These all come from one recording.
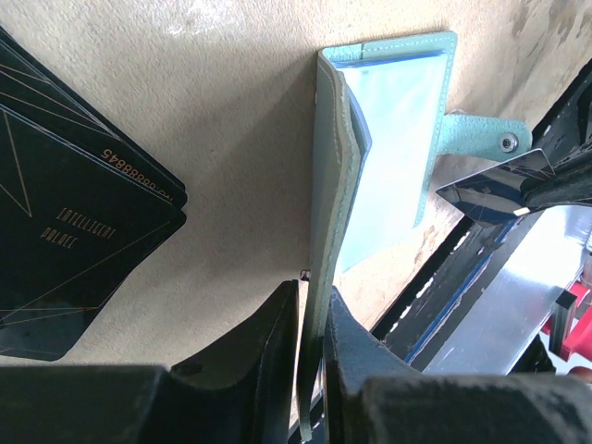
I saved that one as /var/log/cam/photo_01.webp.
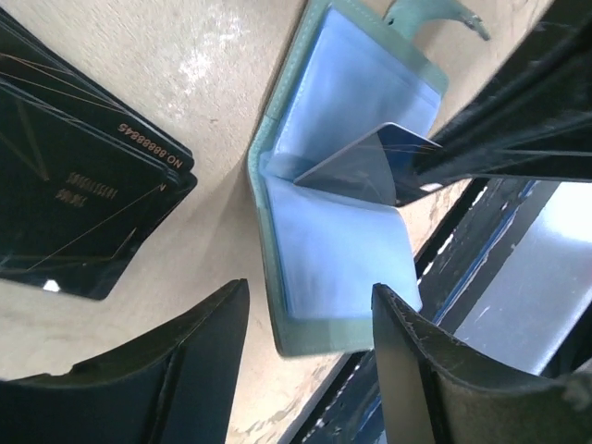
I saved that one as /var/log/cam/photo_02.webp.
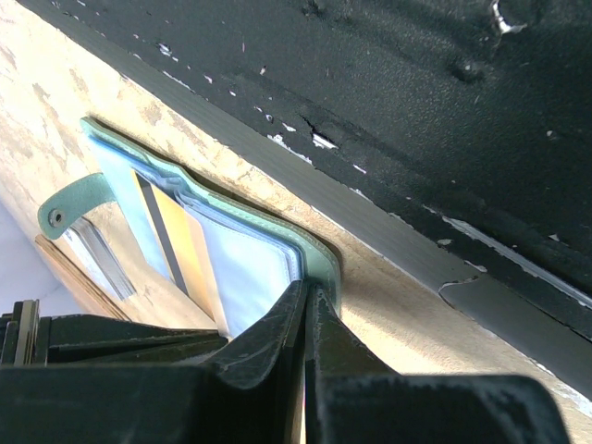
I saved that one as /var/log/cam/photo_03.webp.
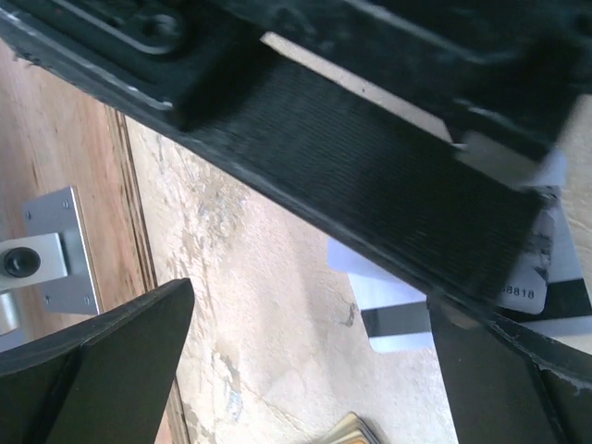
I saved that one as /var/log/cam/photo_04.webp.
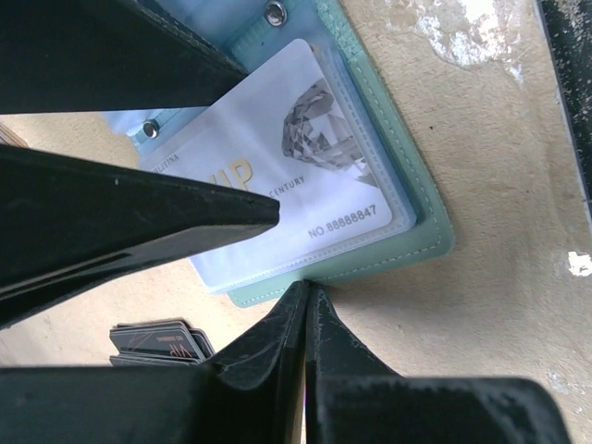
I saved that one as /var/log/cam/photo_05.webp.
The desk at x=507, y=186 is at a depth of 10 cm.
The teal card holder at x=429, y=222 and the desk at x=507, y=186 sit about 2 cm from each other.
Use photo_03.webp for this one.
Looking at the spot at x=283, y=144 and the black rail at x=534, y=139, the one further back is the spot at x=283, y=144.
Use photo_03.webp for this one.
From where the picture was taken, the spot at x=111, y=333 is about 21 cm away.
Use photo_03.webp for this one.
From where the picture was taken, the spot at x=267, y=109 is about 11 cm away.
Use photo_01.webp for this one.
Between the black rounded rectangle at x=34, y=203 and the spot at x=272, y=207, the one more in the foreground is the black rounded rectangle at x=34, y=203.
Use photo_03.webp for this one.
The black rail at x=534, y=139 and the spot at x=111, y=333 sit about 21 cm from each other.
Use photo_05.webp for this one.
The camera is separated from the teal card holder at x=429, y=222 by 11 cm.
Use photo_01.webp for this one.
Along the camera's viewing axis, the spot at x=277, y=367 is 8 cm out.
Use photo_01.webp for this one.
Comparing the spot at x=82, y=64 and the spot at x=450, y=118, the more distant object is the spot at x=450, y=118.
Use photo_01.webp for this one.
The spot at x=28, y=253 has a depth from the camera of 10 cm.
